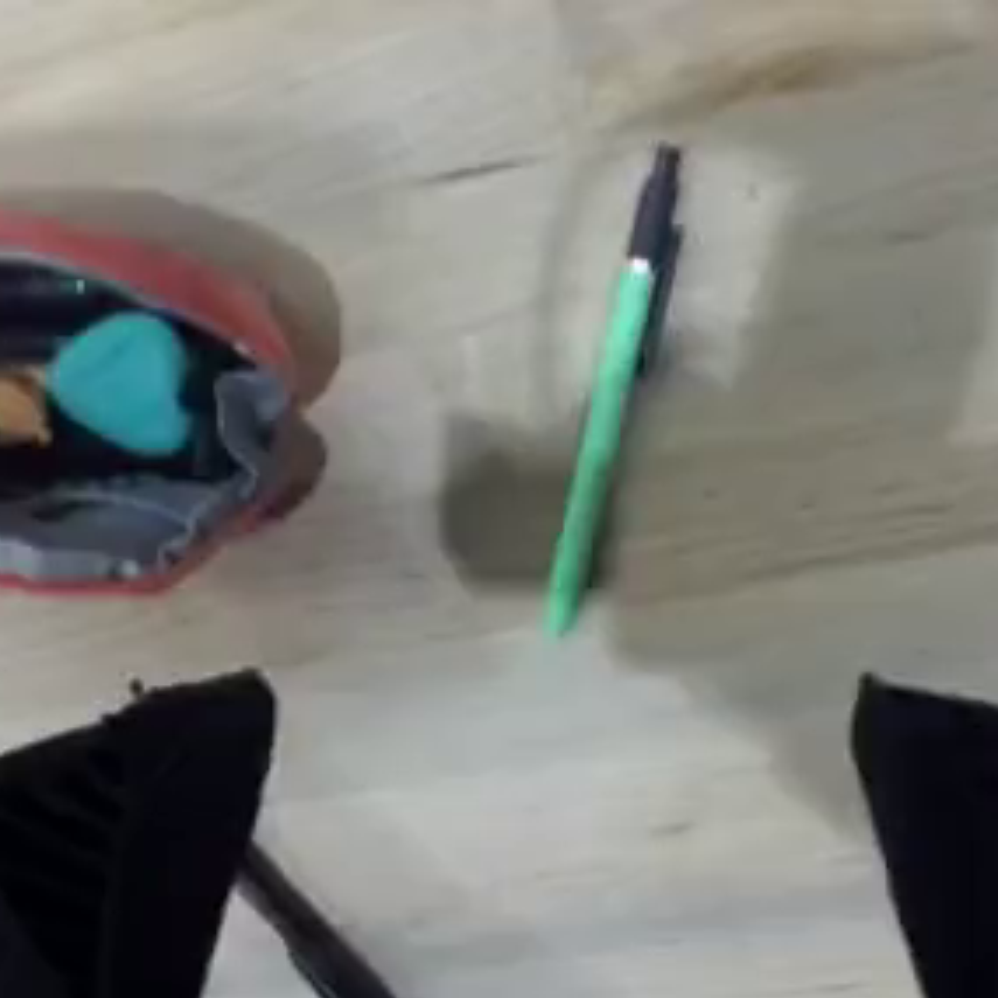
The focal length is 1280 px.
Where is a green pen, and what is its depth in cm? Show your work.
Position in the image: (656, 239)
Edge pixels: (557, 637), (678, 151)
Apparent size = √((678 - 557)² + (637 - 151)²) = 501 px
Actual size ≈ 14.5 cm
Distance = focal length × actual size / apparent size = 1280 × 14.5 / 501 = 37.0 cm
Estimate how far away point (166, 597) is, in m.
0.42
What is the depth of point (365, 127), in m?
0.37
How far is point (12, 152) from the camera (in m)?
0.39
